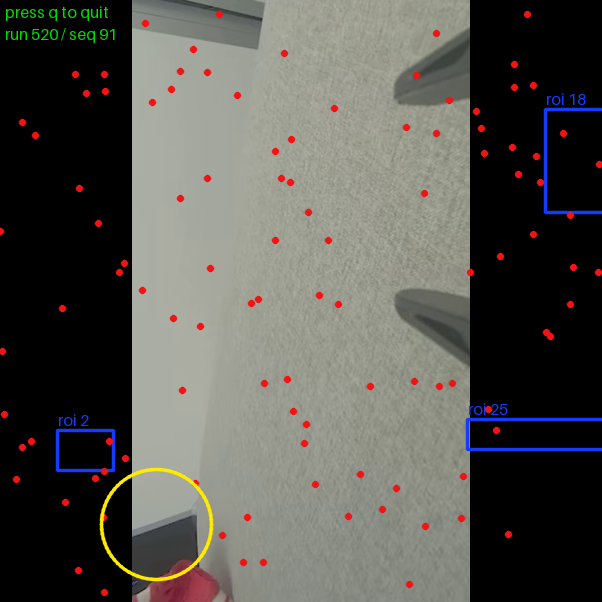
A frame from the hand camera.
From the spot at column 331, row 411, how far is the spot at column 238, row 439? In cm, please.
about 14.8 cm

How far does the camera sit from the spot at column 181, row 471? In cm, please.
about 102.1 cm

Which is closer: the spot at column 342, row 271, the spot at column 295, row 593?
the spot at column 342, row 271

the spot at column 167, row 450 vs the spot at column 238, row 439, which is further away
the spot at column 167, row 450

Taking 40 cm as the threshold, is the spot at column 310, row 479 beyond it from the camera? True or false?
false

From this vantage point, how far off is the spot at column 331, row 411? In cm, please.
about 20.0 cm

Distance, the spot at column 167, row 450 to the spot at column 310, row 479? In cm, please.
about 79.9 cm

